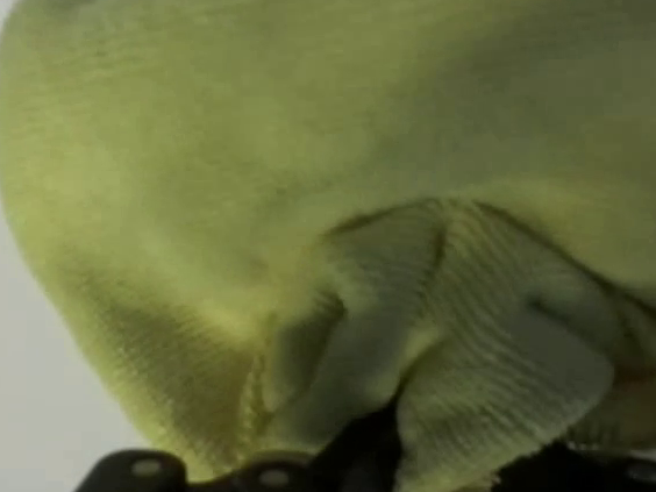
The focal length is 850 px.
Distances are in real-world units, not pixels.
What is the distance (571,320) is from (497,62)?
45 millimetres

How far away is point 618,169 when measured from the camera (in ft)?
0.438

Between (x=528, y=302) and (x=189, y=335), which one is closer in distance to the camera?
(x=528, y=302)

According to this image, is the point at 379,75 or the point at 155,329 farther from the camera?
the point at 155,329

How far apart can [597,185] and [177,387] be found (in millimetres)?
83

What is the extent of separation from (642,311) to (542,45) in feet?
0.158

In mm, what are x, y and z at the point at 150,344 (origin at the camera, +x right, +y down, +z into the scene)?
(-34, 19, 162)

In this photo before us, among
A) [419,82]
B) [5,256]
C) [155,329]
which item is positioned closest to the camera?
[419,82]

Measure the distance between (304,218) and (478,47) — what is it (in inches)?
1.57

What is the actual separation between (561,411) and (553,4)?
0.201 ft

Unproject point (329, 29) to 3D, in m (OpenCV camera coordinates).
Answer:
(0.000, -0.032, 0.129)

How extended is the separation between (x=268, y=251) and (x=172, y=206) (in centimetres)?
1.8

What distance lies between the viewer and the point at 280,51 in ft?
0.435

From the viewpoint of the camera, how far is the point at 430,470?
0.138 meters

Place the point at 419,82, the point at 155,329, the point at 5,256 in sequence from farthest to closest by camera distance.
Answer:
the point at 5,256 → the point at 155,329 → the point at 419,82

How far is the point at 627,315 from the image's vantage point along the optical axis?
144 millimetres

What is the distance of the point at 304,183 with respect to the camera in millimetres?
141

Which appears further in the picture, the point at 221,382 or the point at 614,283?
the point at 221,382

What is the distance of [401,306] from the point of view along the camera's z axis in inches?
5.59

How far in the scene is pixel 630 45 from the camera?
0.124 m

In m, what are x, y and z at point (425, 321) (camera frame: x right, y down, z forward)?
(0.016, 0.013, 0.143)

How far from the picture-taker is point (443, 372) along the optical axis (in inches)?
5.50

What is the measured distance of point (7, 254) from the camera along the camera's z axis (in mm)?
223
